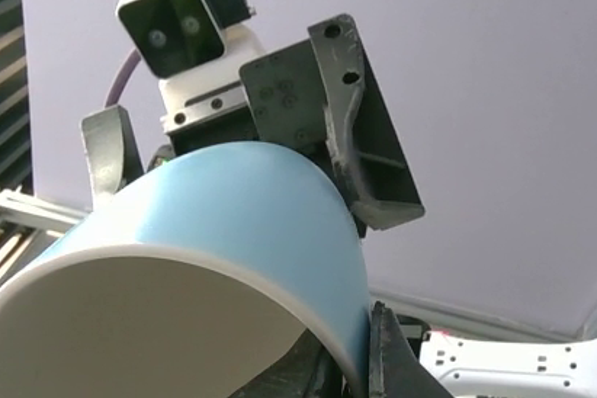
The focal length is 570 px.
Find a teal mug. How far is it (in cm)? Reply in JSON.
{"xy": [191, 282], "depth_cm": 15.7}
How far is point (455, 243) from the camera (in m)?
0.838
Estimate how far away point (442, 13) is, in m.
0.633
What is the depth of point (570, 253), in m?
0.829
